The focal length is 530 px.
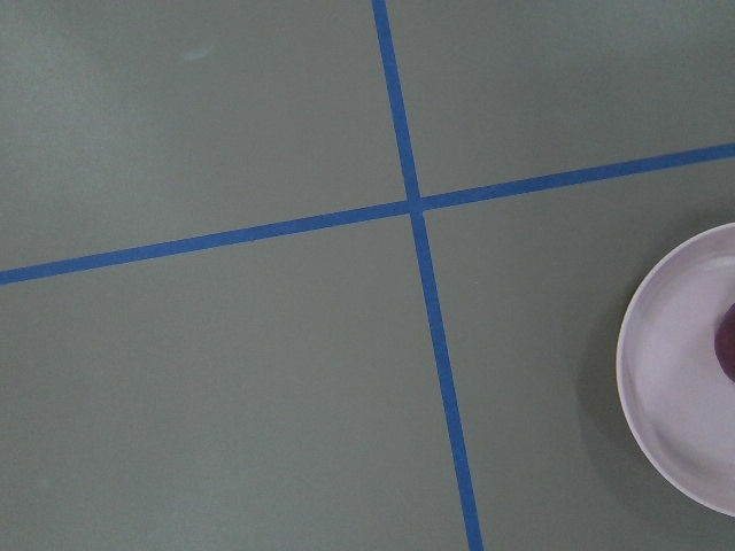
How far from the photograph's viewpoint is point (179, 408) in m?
0.396

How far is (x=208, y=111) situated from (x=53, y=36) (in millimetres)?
139

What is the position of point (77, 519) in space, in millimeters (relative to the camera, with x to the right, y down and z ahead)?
(-216, 180, 396)

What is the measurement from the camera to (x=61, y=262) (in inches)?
15.92

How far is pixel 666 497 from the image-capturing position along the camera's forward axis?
379 millimetres

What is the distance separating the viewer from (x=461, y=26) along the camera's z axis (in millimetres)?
400

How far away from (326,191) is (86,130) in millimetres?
191

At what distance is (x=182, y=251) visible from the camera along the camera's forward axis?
40.1 centimetres

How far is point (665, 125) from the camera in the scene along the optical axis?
391 millimetres

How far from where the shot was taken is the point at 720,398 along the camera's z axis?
0.375 meters

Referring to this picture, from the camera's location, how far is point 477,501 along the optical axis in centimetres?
38.5

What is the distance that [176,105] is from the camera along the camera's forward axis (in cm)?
40.6

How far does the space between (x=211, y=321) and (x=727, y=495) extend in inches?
15.00

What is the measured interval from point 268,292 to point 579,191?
0.241 m

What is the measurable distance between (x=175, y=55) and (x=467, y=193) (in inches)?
9.71

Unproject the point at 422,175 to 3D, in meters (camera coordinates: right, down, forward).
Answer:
(0.041, -0.076, 0.396)

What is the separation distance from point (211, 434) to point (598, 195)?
0.335 meters

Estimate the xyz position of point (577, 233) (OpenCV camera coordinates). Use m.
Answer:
(0.153, -0.032, 0.390)
